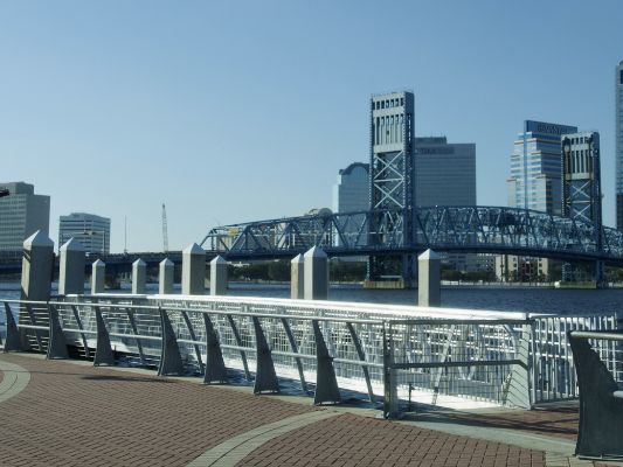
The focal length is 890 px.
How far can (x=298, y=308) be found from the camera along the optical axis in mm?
17176

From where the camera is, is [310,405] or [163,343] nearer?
[310,405]

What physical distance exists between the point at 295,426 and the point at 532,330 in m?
3.28

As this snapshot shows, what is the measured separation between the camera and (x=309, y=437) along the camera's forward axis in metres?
8.43

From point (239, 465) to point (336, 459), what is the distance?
2.72 feet

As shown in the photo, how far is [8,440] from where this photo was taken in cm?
819

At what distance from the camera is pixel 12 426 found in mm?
8960

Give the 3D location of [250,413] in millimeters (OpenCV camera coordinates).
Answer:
(-683, 2033, 10001)

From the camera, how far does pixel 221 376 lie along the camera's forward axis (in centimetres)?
1293

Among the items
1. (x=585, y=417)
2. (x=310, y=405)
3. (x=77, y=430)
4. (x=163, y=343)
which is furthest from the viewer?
(x=163, y=343)

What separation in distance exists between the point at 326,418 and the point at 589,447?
3284 mm

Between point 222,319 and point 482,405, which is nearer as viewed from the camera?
point 482,405

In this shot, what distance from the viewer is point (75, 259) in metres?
24.6

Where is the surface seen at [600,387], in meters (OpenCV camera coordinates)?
(2.30, 1.22, 7.04)

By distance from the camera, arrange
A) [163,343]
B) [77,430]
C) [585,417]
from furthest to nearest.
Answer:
[163,343]
[77,430]
[585,417]

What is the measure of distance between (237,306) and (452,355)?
325 inches

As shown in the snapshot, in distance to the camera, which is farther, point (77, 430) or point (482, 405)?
point (482, 405)

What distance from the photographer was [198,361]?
1421 cm

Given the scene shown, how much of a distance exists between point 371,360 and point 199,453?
220 inches

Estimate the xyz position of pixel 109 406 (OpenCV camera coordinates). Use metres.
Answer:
(-2.39, 2.05, 10.53)

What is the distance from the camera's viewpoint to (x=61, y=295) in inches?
930

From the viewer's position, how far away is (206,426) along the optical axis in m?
9.08

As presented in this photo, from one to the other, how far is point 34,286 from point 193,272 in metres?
6.47
